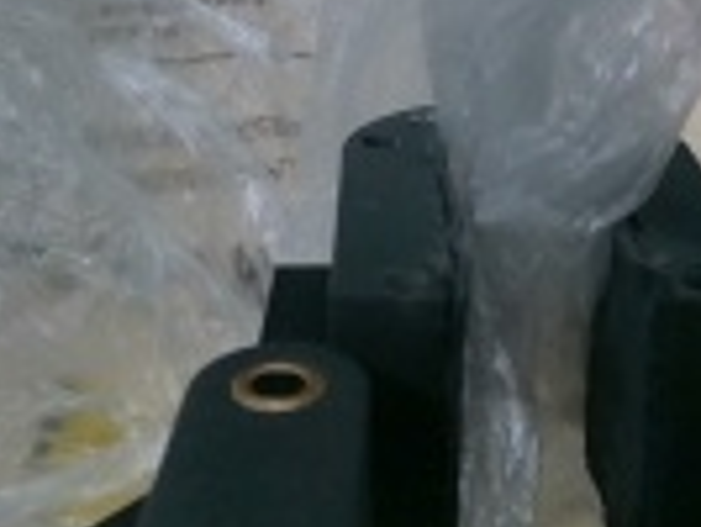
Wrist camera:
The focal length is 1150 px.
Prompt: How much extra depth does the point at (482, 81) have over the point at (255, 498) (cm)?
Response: approximately 3.2 cm

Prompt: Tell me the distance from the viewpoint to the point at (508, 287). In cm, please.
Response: approximately 9.4 cm

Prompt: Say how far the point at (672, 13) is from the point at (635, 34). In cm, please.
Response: approximately 0.4 cm

